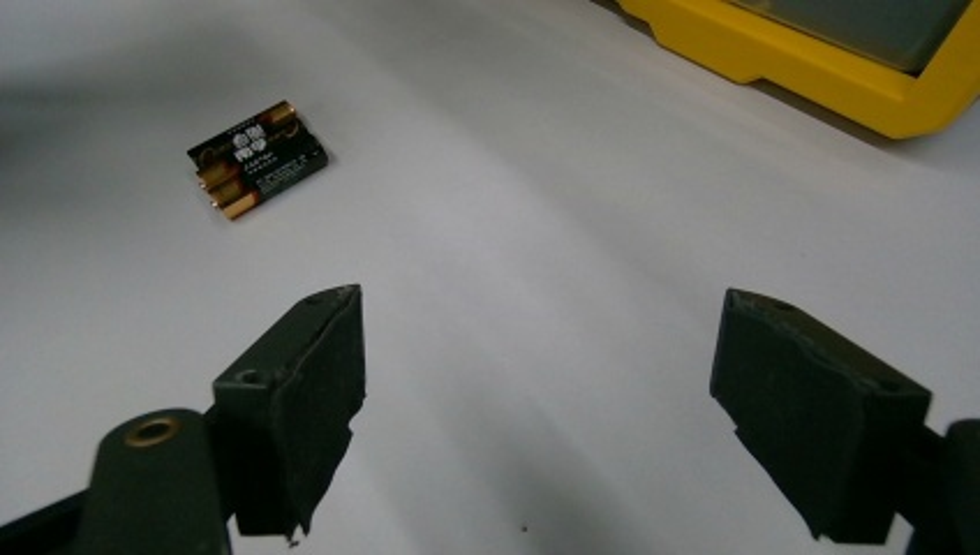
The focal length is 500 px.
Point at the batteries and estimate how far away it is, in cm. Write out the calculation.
Pixel: (255, 156)
Edges: (203, 190), (307, 129)
Apparent size = √((307 - 203)² + (190 - 129)²) = 121 px
True size ≈ 5.0 cm
Depth = focal length × true size / apparent size = 500 × 5.0 / 121 = 20.7 cm
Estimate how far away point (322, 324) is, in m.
0.08
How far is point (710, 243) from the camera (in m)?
0.18
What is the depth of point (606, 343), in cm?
16.0
